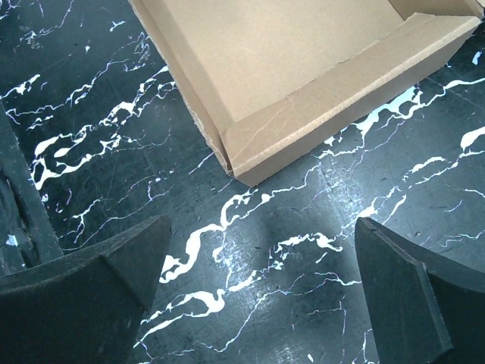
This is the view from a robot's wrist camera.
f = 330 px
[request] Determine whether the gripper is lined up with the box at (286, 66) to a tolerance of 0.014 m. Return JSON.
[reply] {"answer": false}
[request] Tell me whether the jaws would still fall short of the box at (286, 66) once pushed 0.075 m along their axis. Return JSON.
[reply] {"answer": true}
